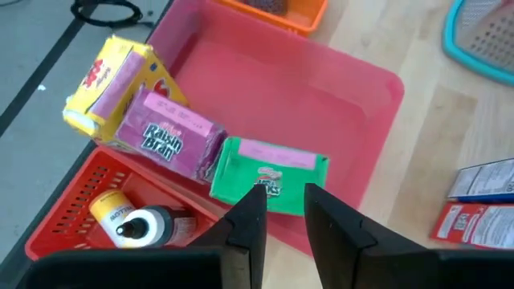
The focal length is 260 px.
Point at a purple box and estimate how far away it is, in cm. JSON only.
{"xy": [165, 140], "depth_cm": 18.1}
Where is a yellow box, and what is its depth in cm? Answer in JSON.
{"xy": [113, 83], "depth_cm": 18.2}
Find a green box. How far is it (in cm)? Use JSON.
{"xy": [269, 172], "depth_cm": 17.4}
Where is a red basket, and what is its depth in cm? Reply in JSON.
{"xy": [89, 217], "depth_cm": 27.2}
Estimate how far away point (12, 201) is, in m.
1.120
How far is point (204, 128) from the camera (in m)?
0.178
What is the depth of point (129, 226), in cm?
17.7
